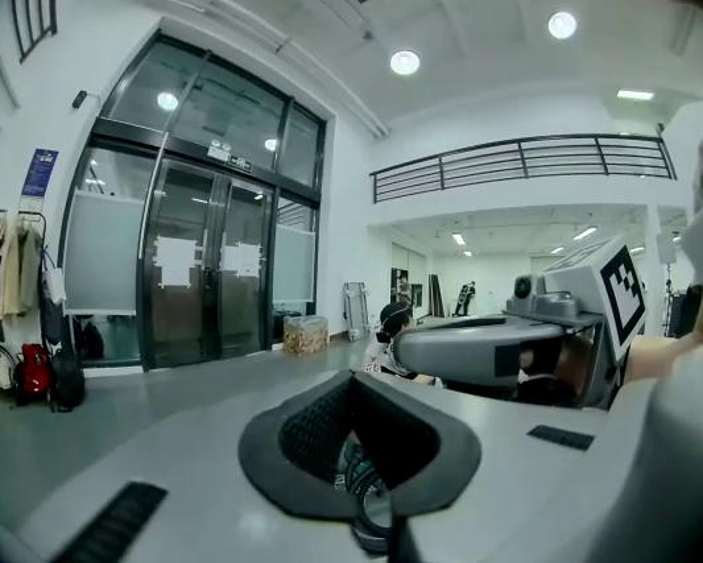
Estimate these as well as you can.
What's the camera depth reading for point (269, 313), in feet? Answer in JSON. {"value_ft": 9.5}
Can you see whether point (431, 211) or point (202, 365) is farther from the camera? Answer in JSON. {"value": "point (431, 211)"}
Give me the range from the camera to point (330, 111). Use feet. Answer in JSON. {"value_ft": 11.0}
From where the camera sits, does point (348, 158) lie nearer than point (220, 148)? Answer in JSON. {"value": false}
